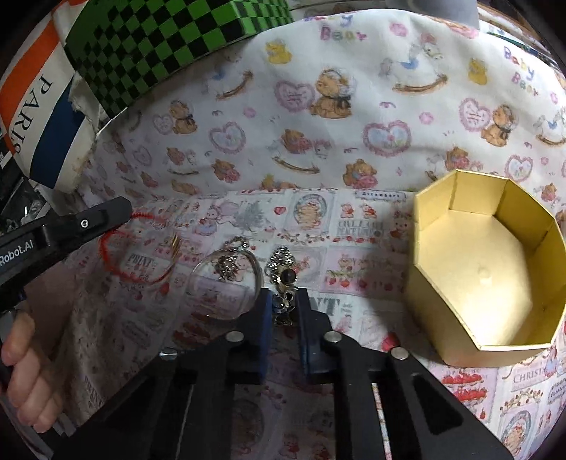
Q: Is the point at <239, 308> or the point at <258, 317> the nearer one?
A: The point at <258, 317>.
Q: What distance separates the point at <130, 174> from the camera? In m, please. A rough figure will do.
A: 0.25 m.
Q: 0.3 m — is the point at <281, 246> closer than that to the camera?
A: Yes.
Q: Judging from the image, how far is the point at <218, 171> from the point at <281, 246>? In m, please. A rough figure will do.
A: 0.11 m.
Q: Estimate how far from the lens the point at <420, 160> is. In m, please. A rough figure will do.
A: 0.13 m.
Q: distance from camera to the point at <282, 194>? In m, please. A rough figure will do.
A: 0.20 m.
